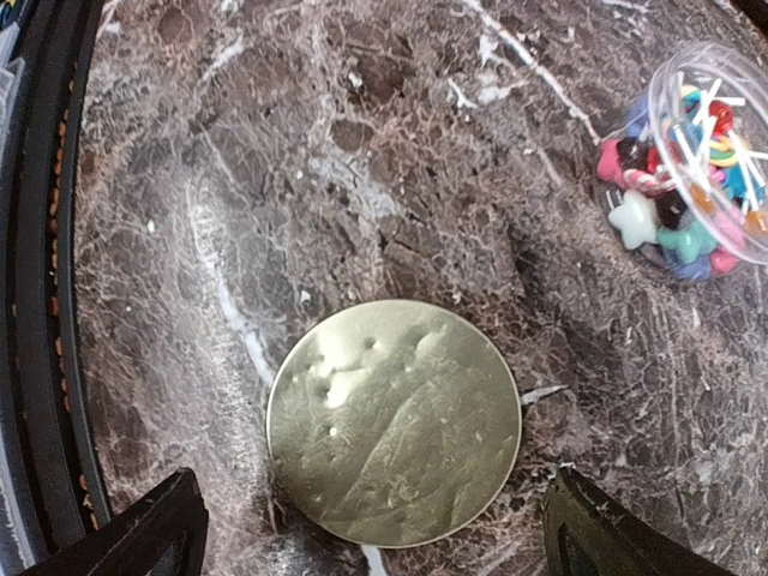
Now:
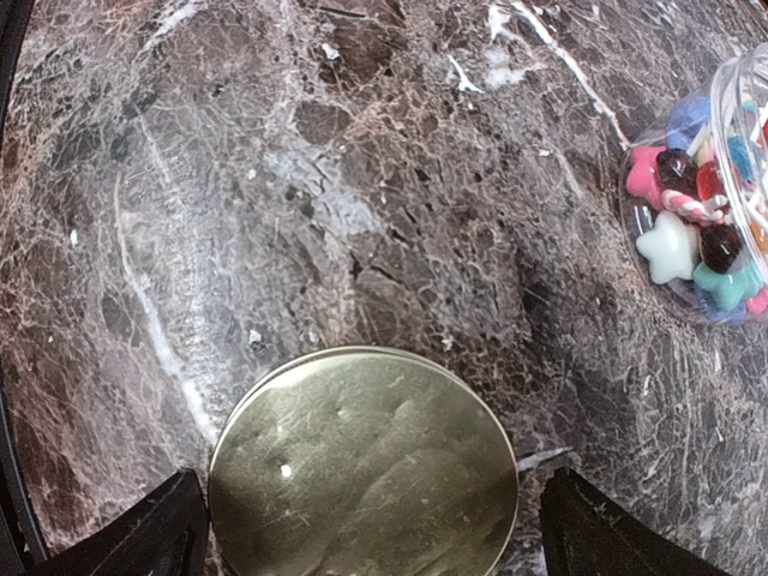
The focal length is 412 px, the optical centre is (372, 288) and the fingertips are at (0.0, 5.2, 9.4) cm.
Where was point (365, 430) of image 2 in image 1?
[394, 360]
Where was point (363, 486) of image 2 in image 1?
[393, 408]
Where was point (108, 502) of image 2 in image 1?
[173, 444]
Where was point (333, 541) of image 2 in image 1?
[369, 459]
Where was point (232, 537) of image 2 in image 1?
[284, 455]
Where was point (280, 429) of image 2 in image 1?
[326, 361]
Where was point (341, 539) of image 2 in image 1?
[376, 456]
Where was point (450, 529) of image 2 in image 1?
[466, 446]
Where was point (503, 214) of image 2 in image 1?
[496, 199]
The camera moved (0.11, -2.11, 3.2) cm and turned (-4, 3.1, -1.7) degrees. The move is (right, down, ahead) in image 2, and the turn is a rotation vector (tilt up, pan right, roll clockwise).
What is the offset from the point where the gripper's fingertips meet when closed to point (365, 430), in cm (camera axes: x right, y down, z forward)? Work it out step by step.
Same point in image 1: (394, 360)
Lens distortion: small
Corrected for the turn = (394, 360) rotated by (4, -3.1, 1.7) degrees = (370, 331)
Parallax in y = 331 - 430 = -99 px
Pixels from centre = 331 - 288 = 43 px
Depth = (focal length * move down - pixels from centre * move ahead) / parallax = (412 * (-2.11) - 43 * 3.2) / (-99) = (-869.32 - 137.6) / (-99) = -1006.92 / (-99) = 10.2 cm
Right of the camera = (x - centre x) * depth / focal length = (365 - 372) * 10.2 / 412 = -0.2 cm
Down from the camera = (y - centre y) * depth / focal length = (430 - 288) * 10.2 / 412 = 3.5 cm
From the fingertips = (right, down, depth) - fingertips = (-0.2, 3.5, 10.2) - (0.0, 5.2, 9.4) = (-0.2, -1.7, 0.8) cm
Between the fingers? maybe
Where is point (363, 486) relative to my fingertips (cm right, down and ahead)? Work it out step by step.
Same point in image 1: (393, 408)
Lens distortion: too large to triangulate
Depth by eye ~ 9.2 cm
Right of the camera ~ -0.2 cm
Down from the camera ~ 4.8 cm
From the fingertips = (right, down, depth) - fingertips = (-0.2, 4.8, 9.2) - (0.0, 5.2, 9.4) = (-0.2, -0.4, -0.2) cm
Between the fingers? yes
